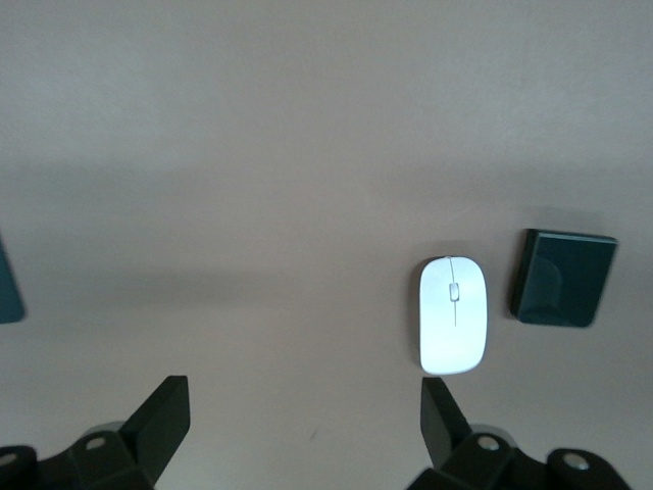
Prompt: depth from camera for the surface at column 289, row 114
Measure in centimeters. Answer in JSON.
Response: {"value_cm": 30.5}

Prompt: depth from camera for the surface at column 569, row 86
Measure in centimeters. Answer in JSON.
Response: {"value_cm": 30.3}

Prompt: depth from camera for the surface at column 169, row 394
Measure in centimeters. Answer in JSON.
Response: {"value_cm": 13.3}

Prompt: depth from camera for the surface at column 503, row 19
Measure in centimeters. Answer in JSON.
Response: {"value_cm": 28.9}

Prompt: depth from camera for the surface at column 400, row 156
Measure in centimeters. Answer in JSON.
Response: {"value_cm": 31.5}

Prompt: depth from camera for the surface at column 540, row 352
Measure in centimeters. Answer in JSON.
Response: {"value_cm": 36.6}

